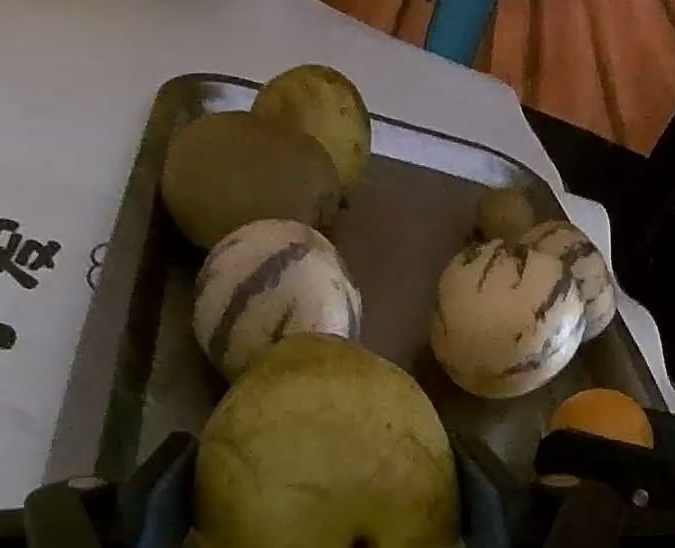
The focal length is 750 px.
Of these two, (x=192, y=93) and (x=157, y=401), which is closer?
(x=157, y=401)

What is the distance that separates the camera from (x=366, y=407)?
5.11 inches

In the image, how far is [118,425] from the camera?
17.5 cm

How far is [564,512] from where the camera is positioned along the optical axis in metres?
0.095

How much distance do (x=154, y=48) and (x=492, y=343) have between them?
270 mm

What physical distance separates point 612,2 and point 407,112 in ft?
1.688

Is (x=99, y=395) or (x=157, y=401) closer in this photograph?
(x=99, y=395)

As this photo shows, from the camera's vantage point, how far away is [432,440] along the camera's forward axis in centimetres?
13.1

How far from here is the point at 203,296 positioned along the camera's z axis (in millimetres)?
203

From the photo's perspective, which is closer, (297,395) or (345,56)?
(297,395)

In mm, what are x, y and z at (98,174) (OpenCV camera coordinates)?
(-93, -39, 276)

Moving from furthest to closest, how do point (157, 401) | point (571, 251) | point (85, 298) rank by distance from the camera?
point (571, 251)
point (85, 298)
point (157, 401)

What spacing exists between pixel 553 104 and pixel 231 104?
647mm

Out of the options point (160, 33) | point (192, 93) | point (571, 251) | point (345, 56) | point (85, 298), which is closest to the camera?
point (85, 298)

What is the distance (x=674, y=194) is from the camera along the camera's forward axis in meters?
0.973

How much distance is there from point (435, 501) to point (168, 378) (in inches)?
4.13

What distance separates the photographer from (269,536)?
0.119 m

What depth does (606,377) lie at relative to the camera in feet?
0.904

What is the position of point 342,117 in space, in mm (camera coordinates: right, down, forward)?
(2, -62, 289)

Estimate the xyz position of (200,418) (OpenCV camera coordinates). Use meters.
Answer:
(-0.038, 0.040, 0.199)

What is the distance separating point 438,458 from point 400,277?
16.7cm

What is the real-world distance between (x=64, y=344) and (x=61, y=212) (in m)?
0.066

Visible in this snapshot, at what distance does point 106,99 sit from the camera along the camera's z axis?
327 mm
